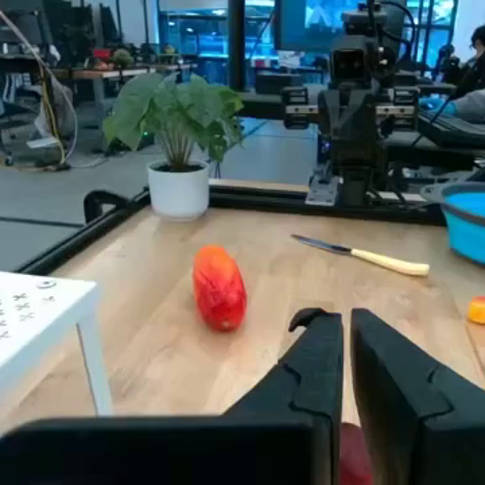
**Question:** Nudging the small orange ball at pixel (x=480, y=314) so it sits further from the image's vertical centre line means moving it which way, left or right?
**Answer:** Right.

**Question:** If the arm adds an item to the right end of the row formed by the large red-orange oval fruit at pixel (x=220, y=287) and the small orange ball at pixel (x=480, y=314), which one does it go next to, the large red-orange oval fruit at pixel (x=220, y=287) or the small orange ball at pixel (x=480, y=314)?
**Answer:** The small orange ball.

